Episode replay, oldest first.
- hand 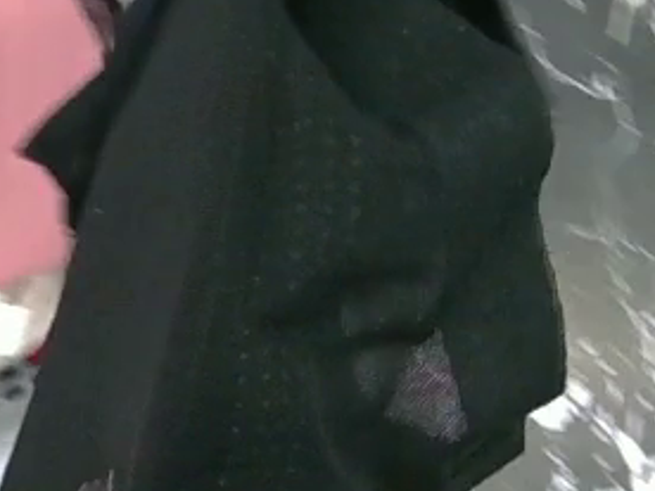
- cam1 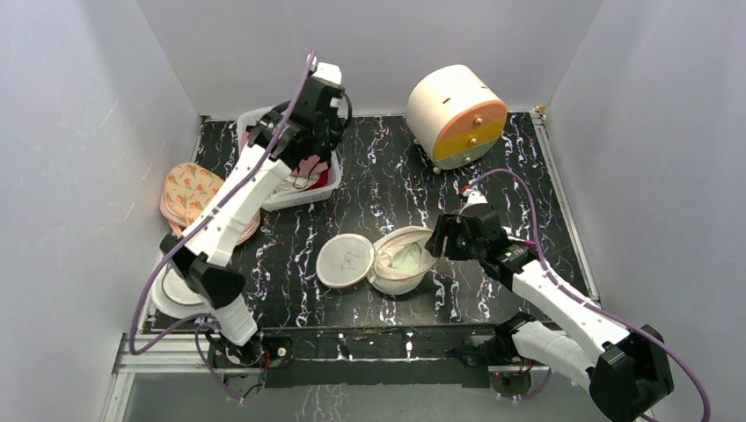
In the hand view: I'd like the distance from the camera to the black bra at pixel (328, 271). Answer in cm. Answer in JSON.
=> {"estimate_cm": 15.1}
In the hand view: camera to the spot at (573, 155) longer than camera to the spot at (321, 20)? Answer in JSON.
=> {"estimate": true}
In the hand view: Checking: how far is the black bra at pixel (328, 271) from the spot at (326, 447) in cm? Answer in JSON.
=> {"estimate_cm": 2.6}
